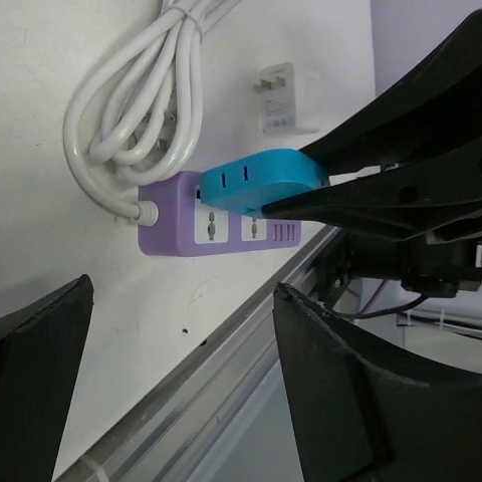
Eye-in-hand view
Question: Were this image turned on its side clockwise, would the white charger be shown below or above the purple power strip?
Answer: Below.

Question: If the robot must leave behind whichever item appears nearer the top of the photo, which of the white charger or the purple power strip does it take?
Answer: The purple power strip.

Question: To pan the camera from the purple power strip toward the blue two-prong plug, which way should it turn, right or left?
Answer: Right.

Question: Moving straight at a fixed speed, which of the blue two-prong plug or the white charger would take the camera more seconds to touch?
Answer: The white charger.

Question: Annotating this image, I draw a line starting at the gripper and ending at the white charger. Does it head right or left?
Answer: Right.

Question: In image coordinates where y increases downward, which object has the bigger y value: the white charger or the purple power strip?
Answer: The purple power strip.

